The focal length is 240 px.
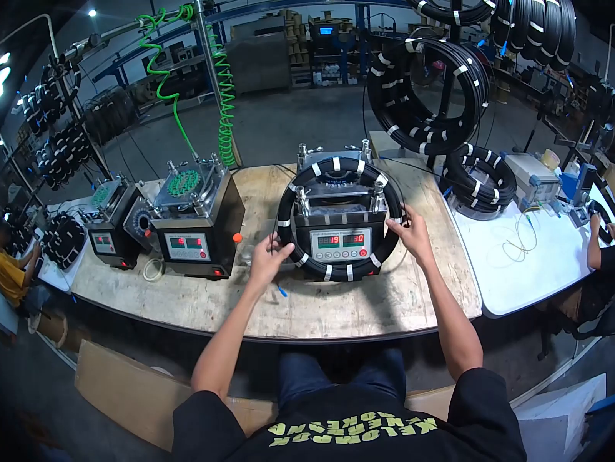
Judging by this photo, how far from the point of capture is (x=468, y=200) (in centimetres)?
74.6

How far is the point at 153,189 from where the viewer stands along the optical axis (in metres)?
0.900

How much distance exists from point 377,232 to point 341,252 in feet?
0.338

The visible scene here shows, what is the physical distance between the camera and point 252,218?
0.876 metres

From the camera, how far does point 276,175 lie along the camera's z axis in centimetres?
101.0

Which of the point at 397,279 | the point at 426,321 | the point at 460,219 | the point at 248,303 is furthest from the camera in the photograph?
the point at 460,219

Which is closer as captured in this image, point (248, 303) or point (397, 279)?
point (248, 303)

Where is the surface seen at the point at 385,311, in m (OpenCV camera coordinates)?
(0.217, 0.228, 0.614)

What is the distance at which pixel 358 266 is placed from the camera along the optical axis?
0.580 metres

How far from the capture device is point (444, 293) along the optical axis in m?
0.400

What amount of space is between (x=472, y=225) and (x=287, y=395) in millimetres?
883

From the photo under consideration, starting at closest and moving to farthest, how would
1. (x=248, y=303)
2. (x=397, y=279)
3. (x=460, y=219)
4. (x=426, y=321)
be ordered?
(x=248, y=303) < (x=426, y=321) < (x=397, y=279) < (x=460, y=219)

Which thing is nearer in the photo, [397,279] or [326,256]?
[326,256]

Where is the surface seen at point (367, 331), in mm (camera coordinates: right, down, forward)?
(161, 274, 586)

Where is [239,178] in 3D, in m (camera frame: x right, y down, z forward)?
(-0.308, -0.234, 1.023)

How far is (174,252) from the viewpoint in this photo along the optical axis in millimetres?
649

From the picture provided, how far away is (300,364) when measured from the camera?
655 millimetres

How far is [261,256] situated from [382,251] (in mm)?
292

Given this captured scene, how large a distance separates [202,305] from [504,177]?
126.7cm

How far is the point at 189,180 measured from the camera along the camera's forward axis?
61.2cm

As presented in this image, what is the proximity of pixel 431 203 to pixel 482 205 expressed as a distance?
213 millimetres

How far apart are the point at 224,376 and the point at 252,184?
791 millimetres

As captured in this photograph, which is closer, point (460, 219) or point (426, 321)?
point (426, 321)
